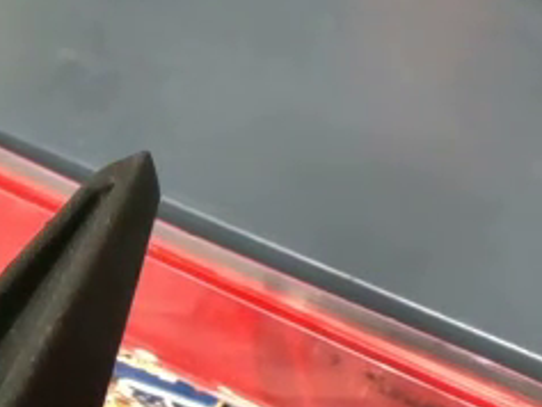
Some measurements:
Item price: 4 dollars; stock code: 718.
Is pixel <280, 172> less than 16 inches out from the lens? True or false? true
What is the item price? 4 dollars
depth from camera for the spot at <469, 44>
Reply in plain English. The spot at <469, 44> has a depth from the camera of 9.2 inches.
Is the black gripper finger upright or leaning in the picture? It is leaning to the right.
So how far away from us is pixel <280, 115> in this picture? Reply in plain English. In camera coordinates, pixel <280, 115> has a depth of 8.6 inches.
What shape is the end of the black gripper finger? It narrows to a blunt point.
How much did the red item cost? Can't tell from the photo.
